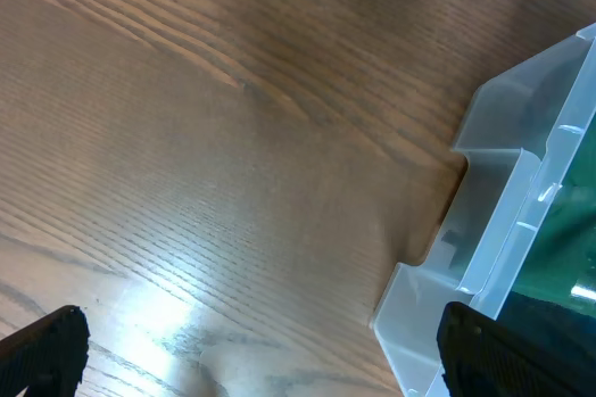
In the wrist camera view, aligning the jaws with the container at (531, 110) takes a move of 7.1 inches right and 0.6 inches up.
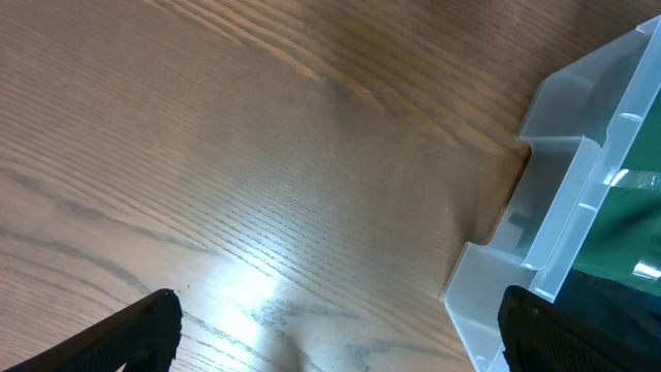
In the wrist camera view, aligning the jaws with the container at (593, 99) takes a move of 7.3 inches right and 1.0 inches up.
